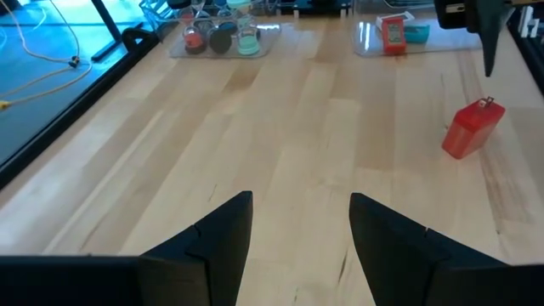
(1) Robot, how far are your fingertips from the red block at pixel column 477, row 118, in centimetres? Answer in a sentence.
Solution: From the end effector fingertips to the red block at pixel column 477, row 118 it is 27.9cm.
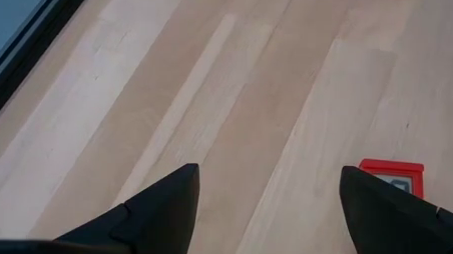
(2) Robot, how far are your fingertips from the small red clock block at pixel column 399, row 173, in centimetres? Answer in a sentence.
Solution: From the end effector fingertips to the small red clock block at pixel column 399, row 173 it is 12.0cm.
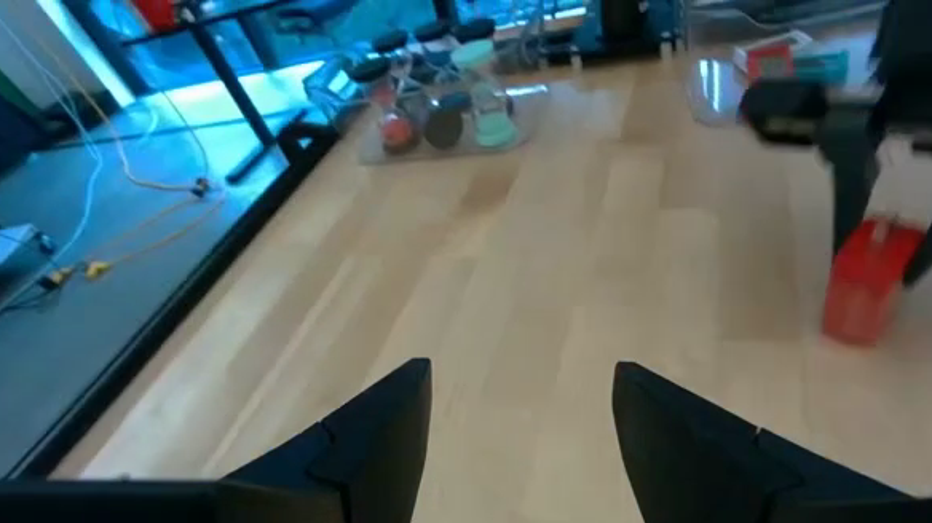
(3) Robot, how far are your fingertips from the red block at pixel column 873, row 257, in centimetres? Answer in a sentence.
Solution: From the end effector fingertips to the red block at pixel column 873, row 257 it is 25.1cm.
